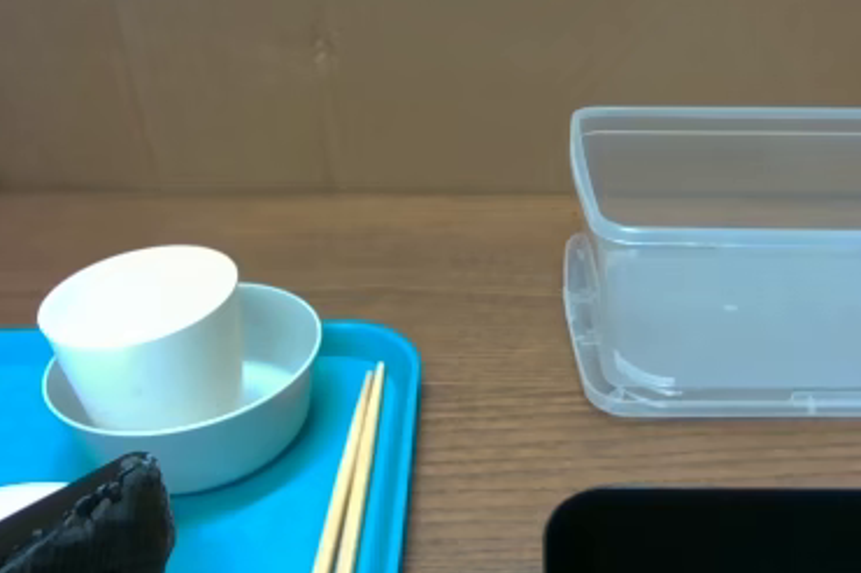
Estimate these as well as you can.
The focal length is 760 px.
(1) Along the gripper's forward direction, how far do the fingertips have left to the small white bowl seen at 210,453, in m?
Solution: Approximately 0.177 meters
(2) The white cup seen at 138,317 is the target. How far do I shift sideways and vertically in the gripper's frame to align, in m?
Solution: 0.163 meters to the left / 0.096 meters down
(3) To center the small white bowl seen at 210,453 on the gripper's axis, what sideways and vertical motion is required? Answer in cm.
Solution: 13.6 centimeters to the left / 15.3 centimeters down
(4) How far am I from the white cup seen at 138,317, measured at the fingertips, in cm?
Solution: Approximately 27.1 centimeters
